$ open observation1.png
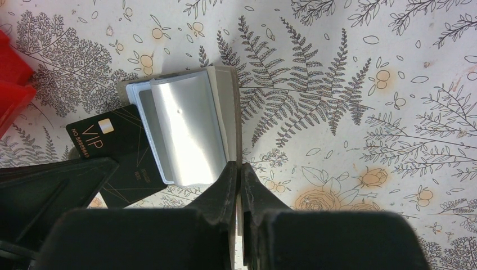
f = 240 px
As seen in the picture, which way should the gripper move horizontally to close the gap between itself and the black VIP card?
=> left
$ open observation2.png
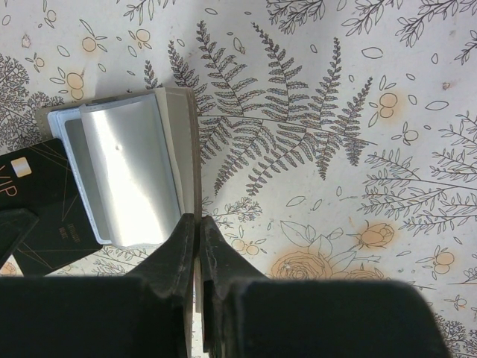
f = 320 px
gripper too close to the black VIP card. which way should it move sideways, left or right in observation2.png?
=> right
